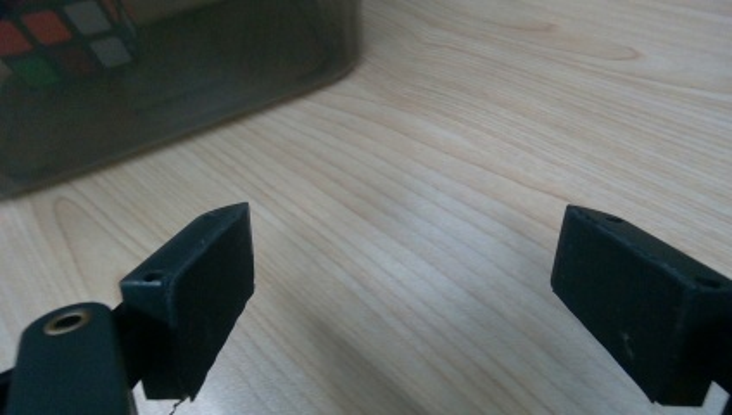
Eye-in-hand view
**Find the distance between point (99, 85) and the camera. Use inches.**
6.2

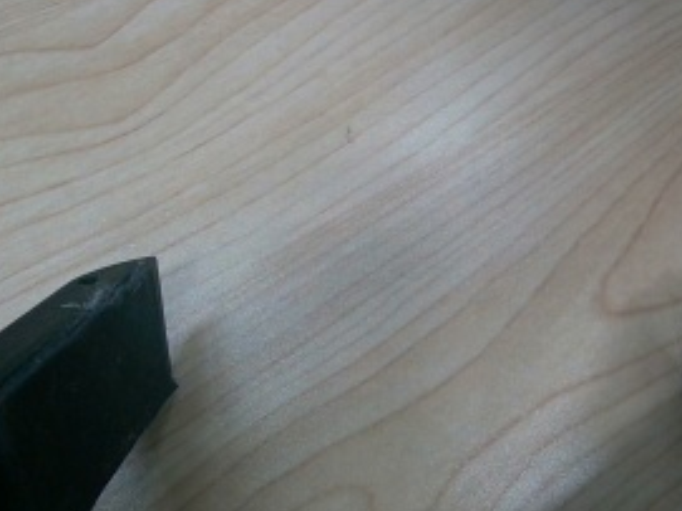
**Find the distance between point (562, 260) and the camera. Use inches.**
4.1

